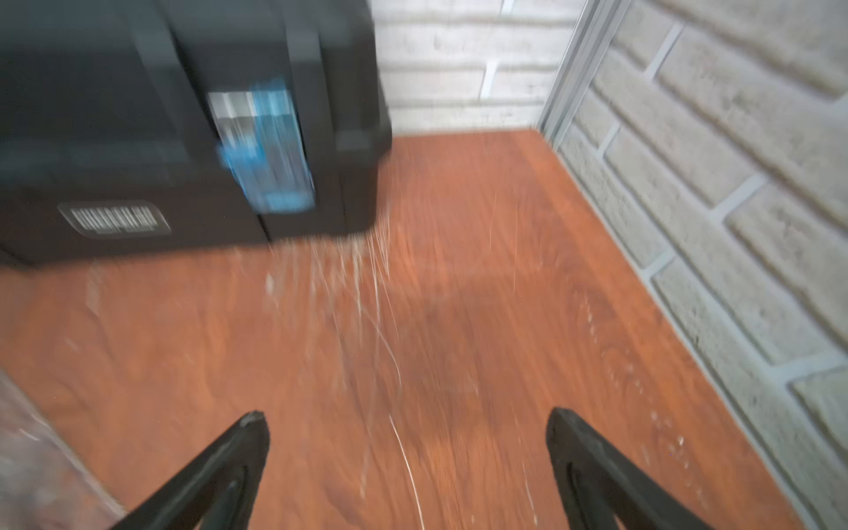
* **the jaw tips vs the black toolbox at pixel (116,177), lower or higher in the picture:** Lower.
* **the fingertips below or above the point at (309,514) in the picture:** Above.
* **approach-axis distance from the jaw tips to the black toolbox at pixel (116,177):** 12.4 cm.
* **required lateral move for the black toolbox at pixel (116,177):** Left.
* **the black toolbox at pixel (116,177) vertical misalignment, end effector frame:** Up 4.9 cm.
